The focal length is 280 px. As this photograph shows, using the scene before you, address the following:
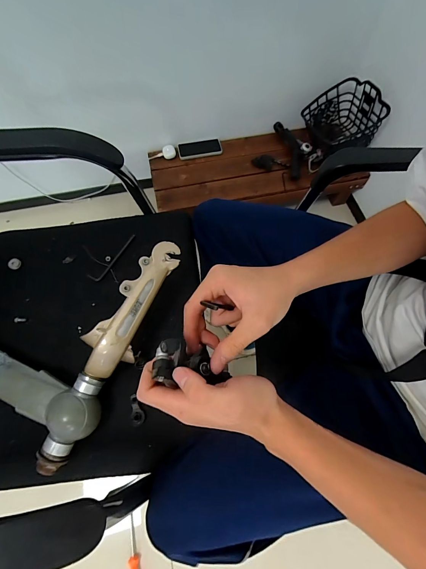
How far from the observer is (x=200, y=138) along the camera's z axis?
105.5cm

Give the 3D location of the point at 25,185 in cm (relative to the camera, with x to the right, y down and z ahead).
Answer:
(-72.7, -38.9, 108.5)

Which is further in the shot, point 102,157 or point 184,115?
point 184,115

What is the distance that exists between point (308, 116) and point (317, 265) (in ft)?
3.081

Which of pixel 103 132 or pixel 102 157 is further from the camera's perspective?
pixel 103 132

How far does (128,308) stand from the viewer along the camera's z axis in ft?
1.432

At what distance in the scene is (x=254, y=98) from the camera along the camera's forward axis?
0.886 metres

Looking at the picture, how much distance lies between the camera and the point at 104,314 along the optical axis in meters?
0.523

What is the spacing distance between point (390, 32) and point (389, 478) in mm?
1072

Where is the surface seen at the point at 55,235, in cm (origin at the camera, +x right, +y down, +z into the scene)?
(-32.5, -10.5, 58.7)

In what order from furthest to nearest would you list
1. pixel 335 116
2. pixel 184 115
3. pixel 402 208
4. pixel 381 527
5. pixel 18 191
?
pixel 18 191 > pixel 335 116 > pixel 184 115 > pixel 402 208 > pixel 381 527

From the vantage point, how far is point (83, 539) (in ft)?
0.912

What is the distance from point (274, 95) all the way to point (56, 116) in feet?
2.288

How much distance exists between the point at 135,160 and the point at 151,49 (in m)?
0.527

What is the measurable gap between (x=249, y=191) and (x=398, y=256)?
2.389ft

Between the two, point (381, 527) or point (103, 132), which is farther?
point (103, 132)

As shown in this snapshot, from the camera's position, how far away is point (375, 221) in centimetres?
34.1

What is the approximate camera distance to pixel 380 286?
41.8cm

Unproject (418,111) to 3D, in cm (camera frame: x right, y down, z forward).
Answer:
(76.6, -64.3, 97.8)

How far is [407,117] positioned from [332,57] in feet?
1.366

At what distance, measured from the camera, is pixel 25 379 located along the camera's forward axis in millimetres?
457

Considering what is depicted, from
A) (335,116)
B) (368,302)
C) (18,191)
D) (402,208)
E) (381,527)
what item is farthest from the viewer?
(18,191)

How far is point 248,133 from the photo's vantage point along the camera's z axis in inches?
42.93
